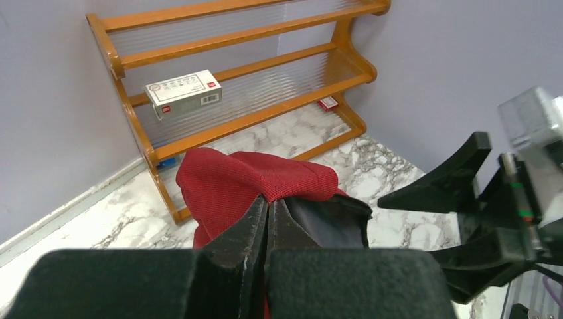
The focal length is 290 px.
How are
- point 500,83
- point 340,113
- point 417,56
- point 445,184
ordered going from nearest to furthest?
1. point 445,184
2. point 500,83
3. point 417,56
4. point 340,113

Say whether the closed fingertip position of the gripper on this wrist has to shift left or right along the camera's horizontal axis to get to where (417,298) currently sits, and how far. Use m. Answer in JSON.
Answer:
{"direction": "right", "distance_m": 0.022}

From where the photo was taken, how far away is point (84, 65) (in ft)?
1.313

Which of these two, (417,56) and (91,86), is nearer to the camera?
(91,86)

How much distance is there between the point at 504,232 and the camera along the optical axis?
18.2 cm

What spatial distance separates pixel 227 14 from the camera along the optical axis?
1.530ft

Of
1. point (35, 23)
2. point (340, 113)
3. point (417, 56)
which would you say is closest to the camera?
point (35, 23)

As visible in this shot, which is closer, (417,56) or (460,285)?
(460,285)

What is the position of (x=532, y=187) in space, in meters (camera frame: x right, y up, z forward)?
(0.167, -0.017, 0.190)

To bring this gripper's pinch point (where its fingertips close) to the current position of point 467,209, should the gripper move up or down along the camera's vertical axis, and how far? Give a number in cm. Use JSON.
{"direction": "down", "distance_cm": 2.4}

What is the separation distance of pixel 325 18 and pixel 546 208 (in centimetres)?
41.9

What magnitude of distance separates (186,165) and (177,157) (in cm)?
42.8

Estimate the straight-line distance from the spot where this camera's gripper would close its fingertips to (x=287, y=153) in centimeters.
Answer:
52.2

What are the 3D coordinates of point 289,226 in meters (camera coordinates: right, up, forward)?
(0.002, -0.021, 0.096)

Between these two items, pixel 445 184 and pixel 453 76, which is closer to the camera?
pixel 445 184

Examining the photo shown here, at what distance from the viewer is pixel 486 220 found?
0.224 metres

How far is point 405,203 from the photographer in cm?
29.4

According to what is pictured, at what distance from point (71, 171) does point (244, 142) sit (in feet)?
1.096

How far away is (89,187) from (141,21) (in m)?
0.338

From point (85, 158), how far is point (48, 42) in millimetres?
213

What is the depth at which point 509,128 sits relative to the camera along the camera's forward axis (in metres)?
0.176

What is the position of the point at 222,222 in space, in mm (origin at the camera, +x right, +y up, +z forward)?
(-36, -34, 166)

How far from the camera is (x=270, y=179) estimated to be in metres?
0.142

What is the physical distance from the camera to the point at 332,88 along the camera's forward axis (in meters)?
0.587

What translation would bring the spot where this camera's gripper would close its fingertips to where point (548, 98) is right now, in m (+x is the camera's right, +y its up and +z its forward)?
(0.162, 0.057, 0.017)

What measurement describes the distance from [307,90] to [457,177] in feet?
1.818

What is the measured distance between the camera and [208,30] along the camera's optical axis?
446 mm
